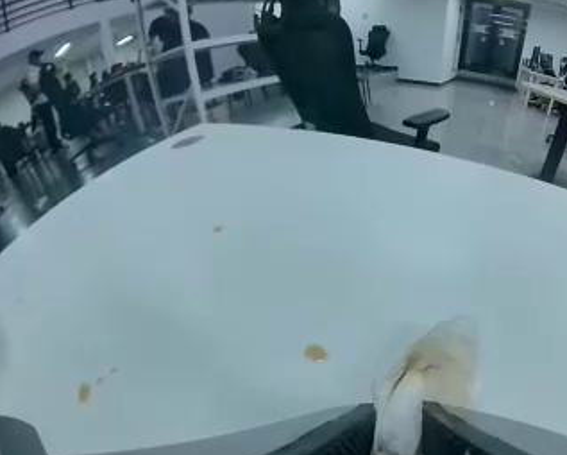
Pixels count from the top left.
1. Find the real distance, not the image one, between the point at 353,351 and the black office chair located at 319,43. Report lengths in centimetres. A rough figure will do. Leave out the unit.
85
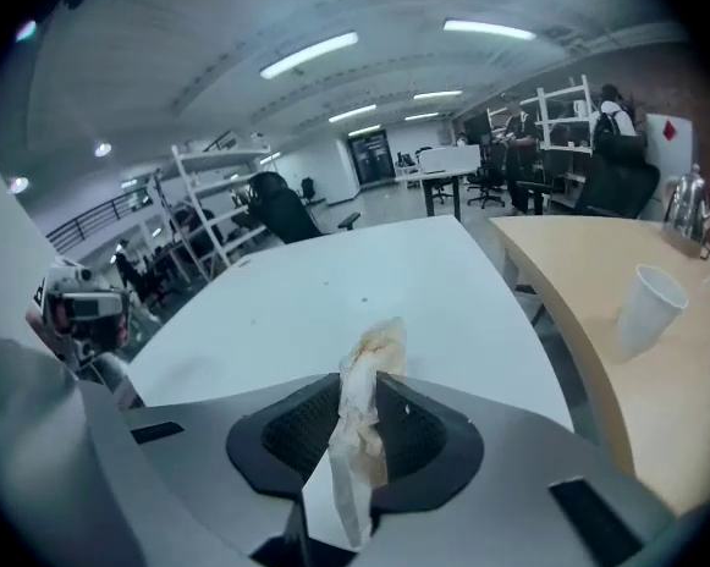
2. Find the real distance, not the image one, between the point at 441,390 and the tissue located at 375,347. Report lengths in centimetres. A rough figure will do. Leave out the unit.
8
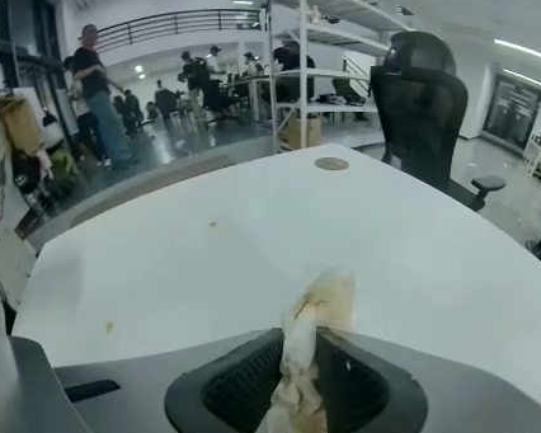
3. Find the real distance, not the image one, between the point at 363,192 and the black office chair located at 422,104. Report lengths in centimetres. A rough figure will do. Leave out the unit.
57
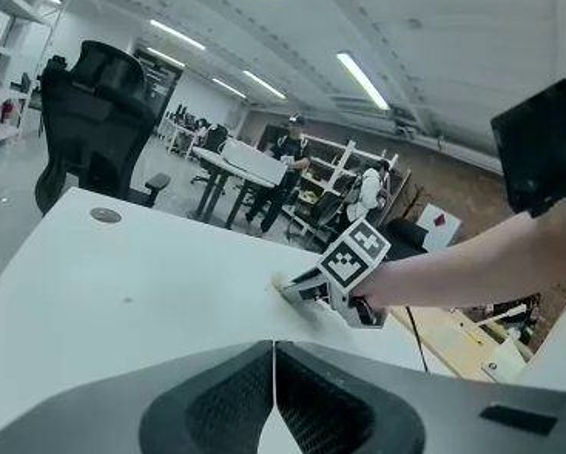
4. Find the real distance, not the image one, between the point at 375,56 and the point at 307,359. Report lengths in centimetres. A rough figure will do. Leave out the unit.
335
